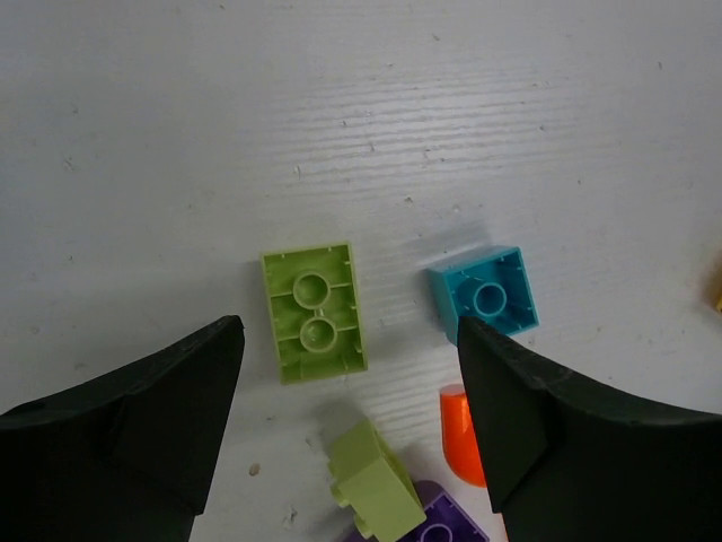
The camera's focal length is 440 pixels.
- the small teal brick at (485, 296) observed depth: 0.170 m
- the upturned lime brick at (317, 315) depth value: 0.155 m
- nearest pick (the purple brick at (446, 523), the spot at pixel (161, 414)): the spot at pixel (161, 414)
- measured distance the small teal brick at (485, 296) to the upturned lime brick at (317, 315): 0.065 m
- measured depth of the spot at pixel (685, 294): 0.201 m
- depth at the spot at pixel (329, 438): 0.183 m
